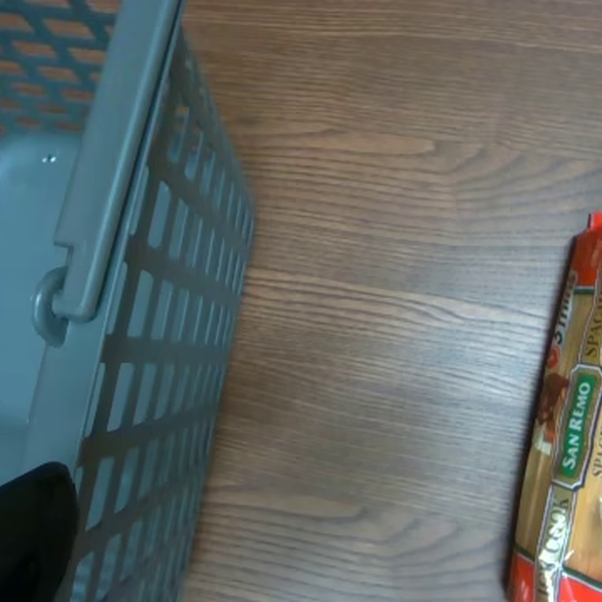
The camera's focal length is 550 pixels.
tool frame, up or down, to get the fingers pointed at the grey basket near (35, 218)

down

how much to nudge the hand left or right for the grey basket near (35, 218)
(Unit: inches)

10.3 inches to the left

